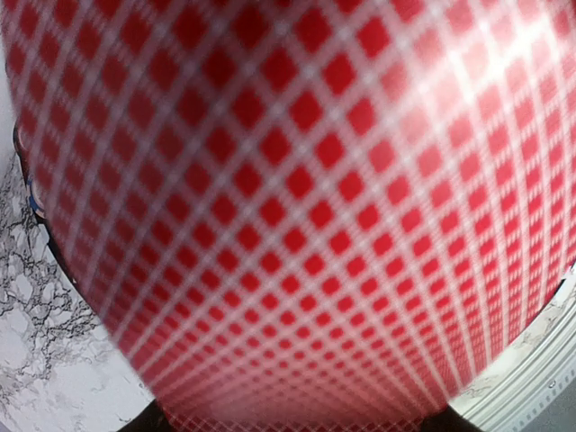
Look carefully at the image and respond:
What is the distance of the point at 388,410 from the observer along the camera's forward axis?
56mm

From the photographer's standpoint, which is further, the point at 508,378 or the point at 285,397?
the point at 508,378

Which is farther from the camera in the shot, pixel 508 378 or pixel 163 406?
pixel 508 378

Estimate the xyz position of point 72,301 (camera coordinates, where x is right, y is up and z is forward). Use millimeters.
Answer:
(-166, -59, 182)

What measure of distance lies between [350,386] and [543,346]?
28.8 cm

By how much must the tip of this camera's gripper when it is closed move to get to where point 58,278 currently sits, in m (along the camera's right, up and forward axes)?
(-0.178, 0.011, 0.085)

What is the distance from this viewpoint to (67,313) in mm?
184

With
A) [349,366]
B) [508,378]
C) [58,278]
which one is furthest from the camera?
[508,378]

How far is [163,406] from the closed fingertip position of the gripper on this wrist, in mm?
48

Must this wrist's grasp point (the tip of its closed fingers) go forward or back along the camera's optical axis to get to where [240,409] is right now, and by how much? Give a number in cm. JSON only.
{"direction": "back", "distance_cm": 3.6}

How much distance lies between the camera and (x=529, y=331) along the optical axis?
7.84 inches

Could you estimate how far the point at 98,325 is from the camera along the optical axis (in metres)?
0.186

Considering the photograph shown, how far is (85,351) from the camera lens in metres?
0.192

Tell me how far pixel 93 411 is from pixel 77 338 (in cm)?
9.0

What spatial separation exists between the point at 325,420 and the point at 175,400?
0.111ft

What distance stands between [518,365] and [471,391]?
0.056 metres

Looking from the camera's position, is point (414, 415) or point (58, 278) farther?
point (58, 278)

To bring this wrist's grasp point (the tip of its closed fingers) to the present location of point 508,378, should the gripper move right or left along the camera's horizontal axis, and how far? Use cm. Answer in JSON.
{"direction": "right", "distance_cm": 20.3}

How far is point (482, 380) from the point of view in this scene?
0.207m

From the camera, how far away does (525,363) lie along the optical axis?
0.687 feet

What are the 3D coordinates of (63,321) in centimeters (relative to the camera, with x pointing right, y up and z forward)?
(-18.4, -7.9, 18.6)

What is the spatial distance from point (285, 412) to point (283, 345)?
0.065ft

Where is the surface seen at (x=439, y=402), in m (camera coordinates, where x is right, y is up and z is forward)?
(0.033, -0.041, 0.055)

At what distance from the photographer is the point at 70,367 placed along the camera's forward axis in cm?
19.5

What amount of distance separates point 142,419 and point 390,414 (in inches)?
2.26

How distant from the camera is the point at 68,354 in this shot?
0.192m

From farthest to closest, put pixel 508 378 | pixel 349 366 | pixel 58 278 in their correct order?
pixel 508 378 > pixel 58 278 > pixel 349 366
